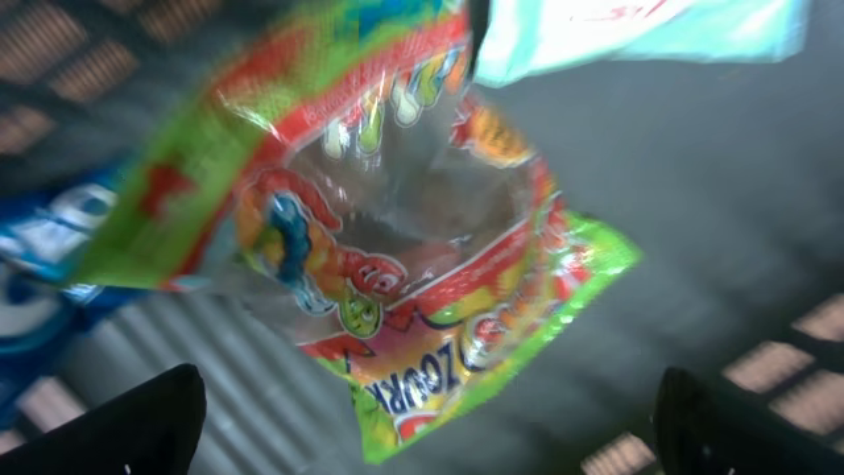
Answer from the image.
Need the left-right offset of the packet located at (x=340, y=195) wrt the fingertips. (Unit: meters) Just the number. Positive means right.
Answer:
-0.03
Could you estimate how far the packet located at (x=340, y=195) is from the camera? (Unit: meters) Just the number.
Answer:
0.17
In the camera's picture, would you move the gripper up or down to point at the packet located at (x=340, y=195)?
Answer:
up
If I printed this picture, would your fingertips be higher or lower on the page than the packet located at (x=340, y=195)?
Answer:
lower
